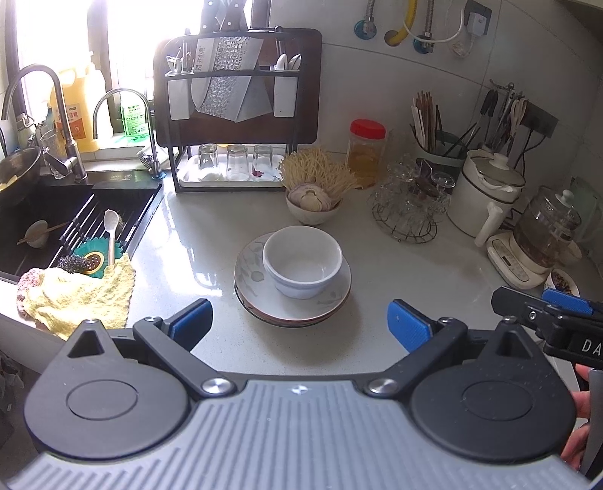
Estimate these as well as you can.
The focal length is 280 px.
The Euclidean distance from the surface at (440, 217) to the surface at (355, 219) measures 253 millimetres.
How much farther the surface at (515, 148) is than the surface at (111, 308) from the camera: 354 millimetres.
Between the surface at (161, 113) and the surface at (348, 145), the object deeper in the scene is the surface at (348, 145).
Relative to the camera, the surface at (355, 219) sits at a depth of 643 millimetres.
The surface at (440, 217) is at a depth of 692 millimetres.
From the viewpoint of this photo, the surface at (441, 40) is 544 millimetres away.
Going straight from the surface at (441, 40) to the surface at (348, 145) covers 408 millimetres.
